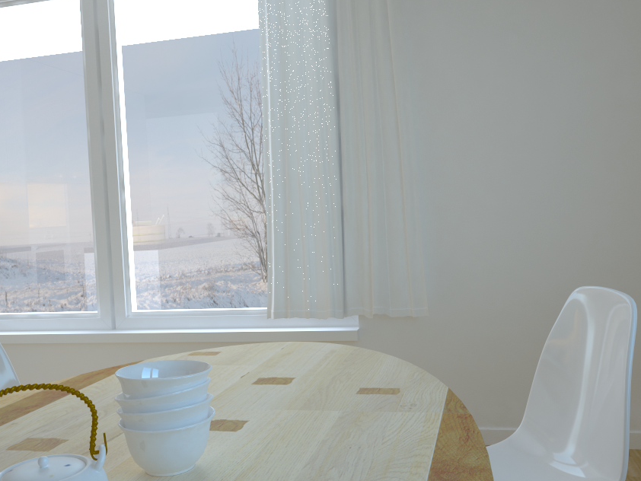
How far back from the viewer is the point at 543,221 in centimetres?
304

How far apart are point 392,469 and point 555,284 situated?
223cm

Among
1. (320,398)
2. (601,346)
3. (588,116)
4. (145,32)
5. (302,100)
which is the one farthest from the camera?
(145,32)

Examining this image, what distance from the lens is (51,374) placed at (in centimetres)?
371

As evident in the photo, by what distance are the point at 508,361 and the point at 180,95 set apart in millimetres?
2122

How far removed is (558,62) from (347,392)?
2.14 metres

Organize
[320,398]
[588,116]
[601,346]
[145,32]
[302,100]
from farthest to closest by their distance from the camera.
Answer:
[145,32]
[302,100]
[588,116]
[601,346]
[320,398]

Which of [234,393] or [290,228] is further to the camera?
[290,228]

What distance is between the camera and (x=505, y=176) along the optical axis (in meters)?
3.07

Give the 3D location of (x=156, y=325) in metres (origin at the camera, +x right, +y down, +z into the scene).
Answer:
(-0.87, 0.45, 3.61)

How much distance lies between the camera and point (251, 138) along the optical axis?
345 cm

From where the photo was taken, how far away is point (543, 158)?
302 centimetres

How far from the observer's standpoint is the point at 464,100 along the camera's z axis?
10.1ft

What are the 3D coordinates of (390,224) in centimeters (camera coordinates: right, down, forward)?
(32, -7, 314)

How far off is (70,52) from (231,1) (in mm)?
973

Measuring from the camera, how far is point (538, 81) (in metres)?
3.01

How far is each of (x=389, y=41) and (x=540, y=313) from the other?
143 centimetres

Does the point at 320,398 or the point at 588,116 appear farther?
the point at 588,116

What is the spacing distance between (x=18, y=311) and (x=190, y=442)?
10.5ft

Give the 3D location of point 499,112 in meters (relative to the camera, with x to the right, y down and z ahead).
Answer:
(0.82, -0.59, 3.06)

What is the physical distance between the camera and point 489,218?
10.2 ft

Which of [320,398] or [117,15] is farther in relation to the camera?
[117,15]

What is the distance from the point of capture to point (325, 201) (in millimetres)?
3151
